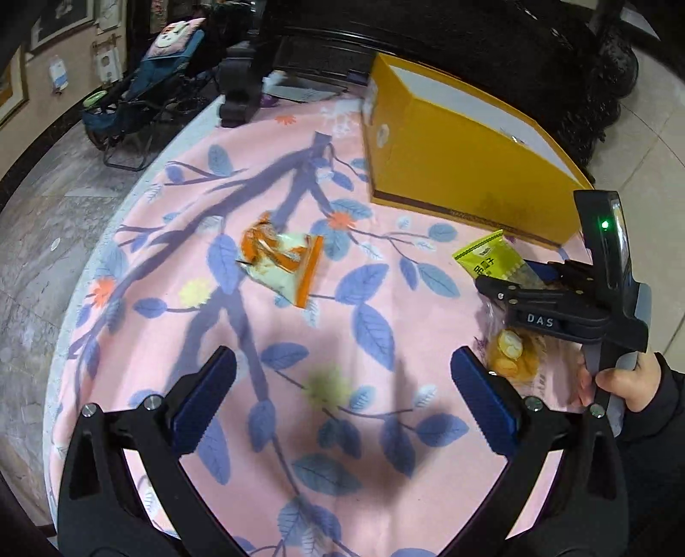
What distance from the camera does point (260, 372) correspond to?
6.15 inches

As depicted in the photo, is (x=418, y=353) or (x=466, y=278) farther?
(x=466, y=278)

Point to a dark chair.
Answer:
(141, 94)

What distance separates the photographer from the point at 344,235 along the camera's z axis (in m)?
0.234

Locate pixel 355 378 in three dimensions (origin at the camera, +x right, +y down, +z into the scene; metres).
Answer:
(0.009, 0.071, 0.168)

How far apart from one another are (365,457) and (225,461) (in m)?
0.089

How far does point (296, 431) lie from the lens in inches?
5.54

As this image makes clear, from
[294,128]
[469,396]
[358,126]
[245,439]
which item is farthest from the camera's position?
[358,126]

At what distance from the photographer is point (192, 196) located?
0.219 metres

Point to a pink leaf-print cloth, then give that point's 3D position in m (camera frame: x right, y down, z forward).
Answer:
[257,386], at (-0.054, 0.073, 0.151)

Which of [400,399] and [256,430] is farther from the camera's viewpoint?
[400,399]

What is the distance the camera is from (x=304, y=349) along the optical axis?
0.171m

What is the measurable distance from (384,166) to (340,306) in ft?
0.436

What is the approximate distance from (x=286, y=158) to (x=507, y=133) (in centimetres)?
39.9

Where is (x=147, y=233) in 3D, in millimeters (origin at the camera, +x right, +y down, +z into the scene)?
(-175, -35, 188)

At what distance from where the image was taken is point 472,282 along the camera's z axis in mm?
237

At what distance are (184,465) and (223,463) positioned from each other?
0.089 ft

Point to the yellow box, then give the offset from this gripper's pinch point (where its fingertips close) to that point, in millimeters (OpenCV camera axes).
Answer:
[449, 142], offset (93, -147, 64)

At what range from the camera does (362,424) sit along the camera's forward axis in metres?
0.151

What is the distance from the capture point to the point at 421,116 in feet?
0.586
